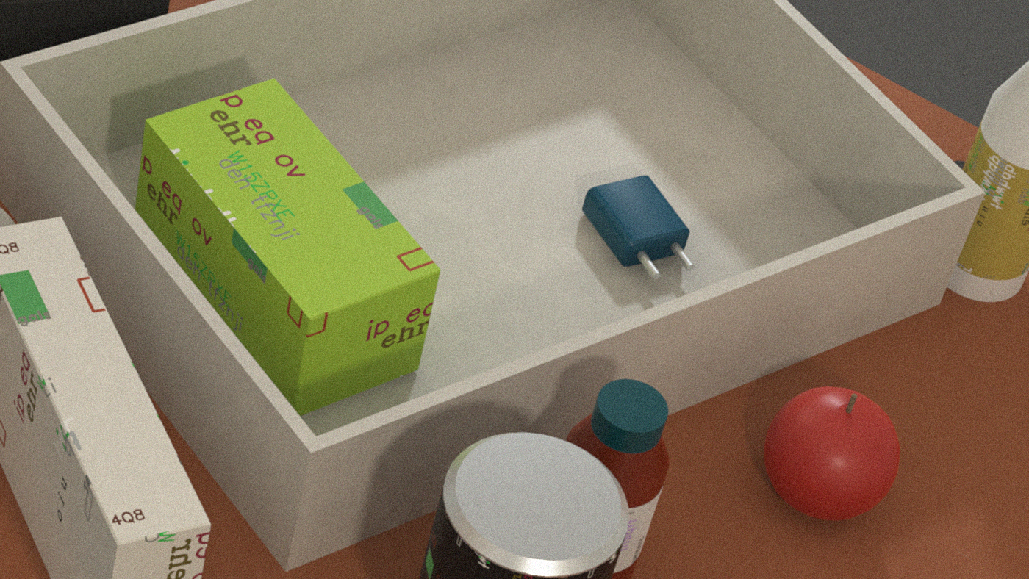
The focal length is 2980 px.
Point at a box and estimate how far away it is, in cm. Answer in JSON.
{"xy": [287, 244], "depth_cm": 129.8}
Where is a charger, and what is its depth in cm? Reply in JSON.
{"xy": [637, 223], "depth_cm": 142.2}
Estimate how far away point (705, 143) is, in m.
1.502
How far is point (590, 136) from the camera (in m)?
1.489
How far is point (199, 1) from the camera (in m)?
1.510
